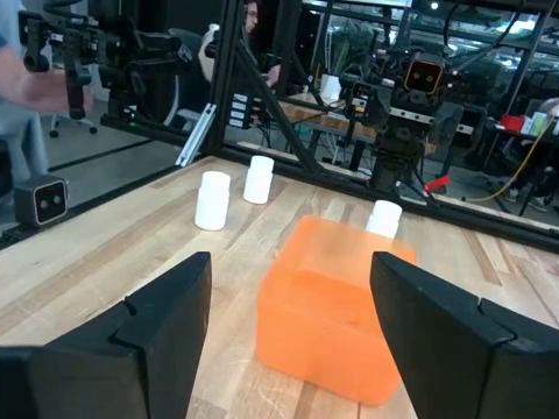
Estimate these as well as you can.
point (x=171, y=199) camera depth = 564 mm
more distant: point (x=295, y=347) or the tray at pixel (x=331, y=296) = The tray at pixel (x=331, y=296)
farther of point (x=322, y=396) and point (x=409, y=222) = Point (x=409, y=222)
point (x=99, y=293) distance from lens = 343 mm
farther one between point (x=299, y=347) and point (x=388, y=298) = Point (x=299, y=347)
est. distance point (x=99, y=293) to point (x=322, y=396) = 217 mm
